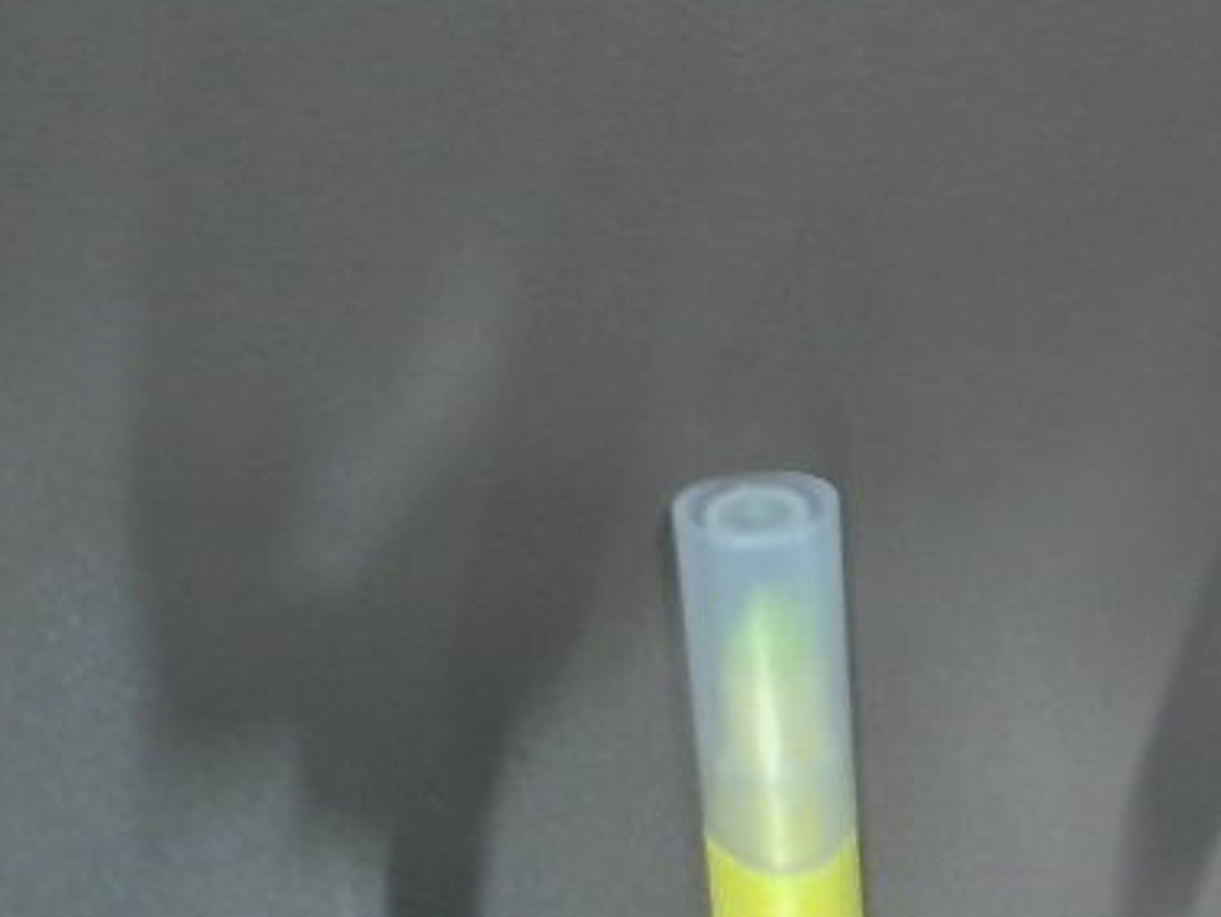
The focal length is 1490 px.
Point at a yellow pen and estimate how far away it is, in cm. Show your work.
Pixel: (760, 537)
Opposite edges: (704, 778), (852, 767)
Size in pixels = √((852 − 704)² + (778 − 767)²) = 148 px
Real size ≈ 1.5 cm
Depth = focal length × real size / size in pixels = 1490 × 1.5 / 148 = 15.1 cm
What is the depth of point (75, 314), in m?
0.137
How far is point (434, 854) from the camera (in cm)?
15.7
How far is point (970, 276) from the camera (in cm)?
14.5
